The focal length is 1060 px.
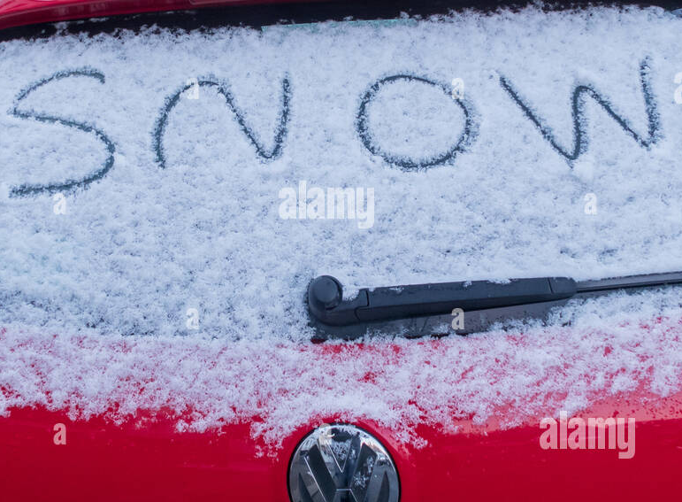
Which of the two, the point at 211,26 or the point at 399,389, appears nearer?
the point at 399,389

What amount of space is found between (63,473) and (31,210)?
0.44 meters

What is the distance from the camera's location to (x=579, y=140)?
5.70ft

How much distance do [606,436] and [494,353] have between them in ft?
0.64

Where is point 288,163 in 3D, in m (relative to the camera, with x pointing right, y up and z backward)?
(-0.08, 0.14, -1.69)

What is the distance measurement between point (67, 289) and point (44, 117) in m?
0.34

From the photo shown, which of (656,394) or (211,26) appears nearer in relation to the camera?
(656,394)

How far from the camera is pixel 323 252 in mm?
1624

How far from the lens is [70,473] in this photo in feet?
5.01

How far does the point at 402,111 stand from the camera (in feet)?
5.75

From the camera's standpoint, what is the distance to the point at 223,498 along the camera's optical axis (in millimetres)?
1500

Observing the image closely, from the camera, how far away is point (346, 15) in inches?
71.3

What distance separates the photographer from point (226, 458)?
1505mm

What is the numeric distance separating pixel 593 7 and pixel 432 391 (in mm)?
779

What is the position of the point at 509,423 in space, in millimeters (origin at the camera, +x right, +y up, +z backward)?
(239, -245, -1510)

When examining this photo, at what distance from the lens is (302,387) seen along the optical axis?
1.52 meters

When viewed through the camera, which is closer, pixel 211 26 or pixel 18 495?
pixel 18 495

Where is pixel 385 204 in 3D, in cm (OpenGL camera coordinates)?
(7, 7, -167)

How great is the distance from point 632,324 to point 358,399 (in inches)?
16.8

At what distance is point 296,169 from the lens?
1.68 metres

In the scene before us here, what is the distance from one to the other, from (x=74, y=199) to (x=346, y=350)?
1.70 feet
